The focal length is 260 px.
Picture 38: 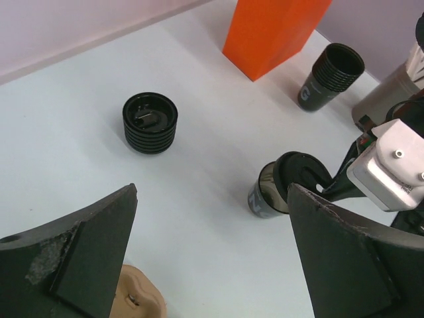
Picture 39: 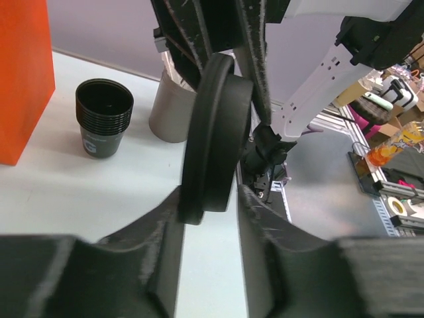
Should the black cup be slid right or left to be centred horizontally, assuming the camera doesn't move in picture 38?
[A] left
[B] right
A
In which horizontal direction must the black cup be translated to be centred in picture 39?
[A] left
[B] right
B
